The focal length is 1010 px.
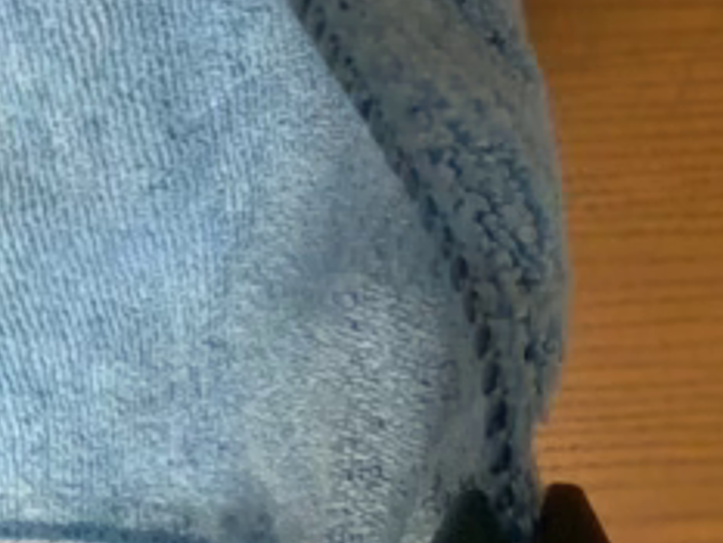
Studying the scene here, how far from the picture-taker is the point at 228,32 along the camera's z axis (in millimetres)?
182

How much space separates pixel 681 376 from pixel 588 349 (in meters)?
0.02

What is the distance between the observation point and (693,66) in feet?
0.67

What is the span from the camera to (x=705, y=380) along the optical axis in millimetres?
230

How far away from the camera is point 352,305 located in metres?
0.19

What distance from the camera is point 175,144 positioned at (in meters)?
0.19

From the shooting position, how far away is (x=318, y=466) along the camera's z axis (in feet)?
0.67

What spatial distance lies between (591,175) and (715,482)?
0.09 m

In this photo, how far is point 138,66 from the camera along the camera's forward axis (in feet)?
0.61

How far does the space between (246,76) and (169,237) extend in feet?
0.12

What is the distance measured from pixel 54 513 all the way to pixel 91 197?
71mm

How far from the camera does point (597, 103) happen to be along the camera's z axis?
207mm

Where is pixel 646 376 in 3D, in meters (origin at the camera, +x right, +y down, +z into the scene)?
(0.067, 0.025, 0.230)

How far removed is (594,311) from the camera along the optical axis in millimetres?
224

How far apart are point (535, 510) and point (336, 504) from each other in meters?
0.12

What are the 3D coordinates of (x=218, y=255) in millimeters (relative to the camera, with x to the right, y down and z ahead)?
(-26, -3, 198)

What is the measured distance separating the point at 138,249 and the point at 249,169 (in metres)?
0.03

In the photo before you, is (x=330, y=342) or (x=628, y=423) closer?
(x=330, y=342)

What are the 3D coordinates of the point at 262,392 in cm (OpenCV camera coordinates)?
(-1.8, 2.3, 20.4)
